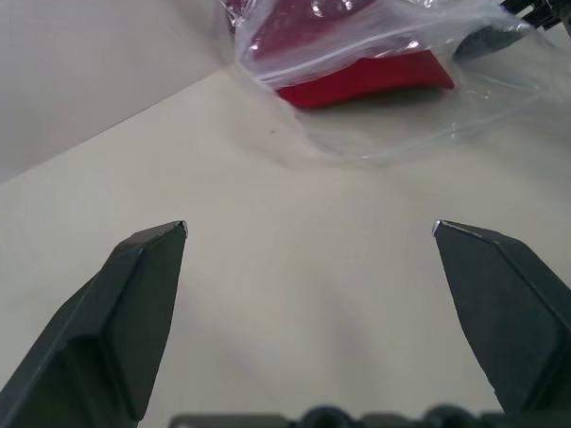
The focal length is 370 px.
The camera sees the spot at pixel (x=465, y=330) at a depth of 8.6 cm.
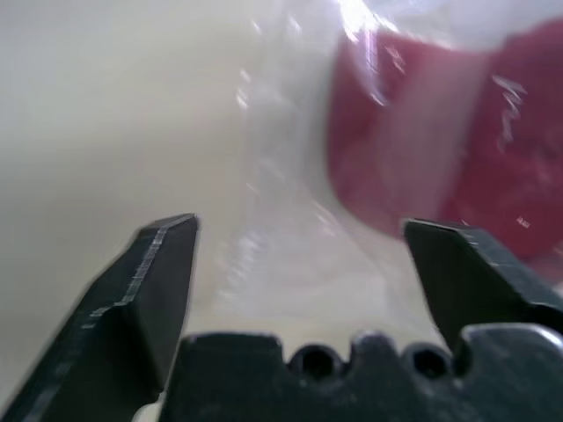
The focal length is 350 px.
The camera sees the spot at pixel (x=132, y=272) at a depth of 6.5 cm.
